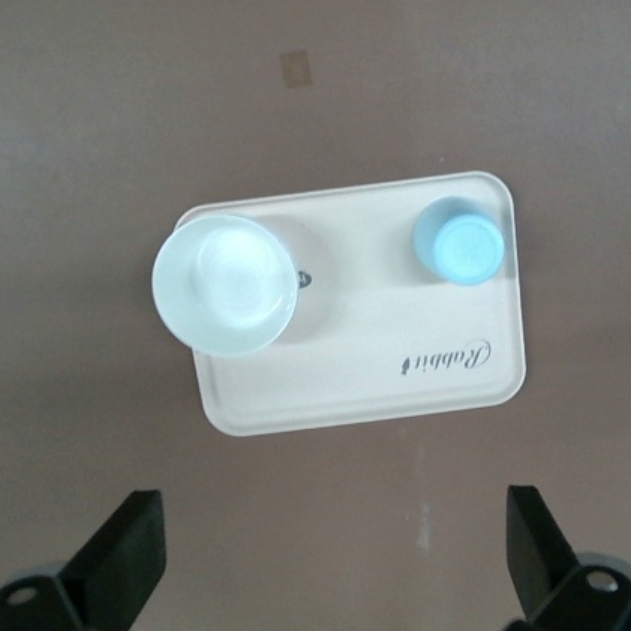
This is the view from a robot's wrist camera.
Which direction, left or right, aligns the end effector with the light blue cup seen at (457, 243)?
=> Right
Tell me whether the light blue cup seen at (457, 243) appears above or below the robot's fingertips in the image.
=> Above
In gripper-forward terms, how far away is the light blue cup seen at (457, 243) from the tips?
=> Roughly 27.8 centimeters
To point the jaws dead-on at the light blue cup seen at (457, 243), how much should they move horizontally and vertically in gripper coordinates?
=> 7.2 centimeters right, 6.5 centimeters up
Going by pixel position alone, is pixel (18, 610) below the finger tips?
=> Yes
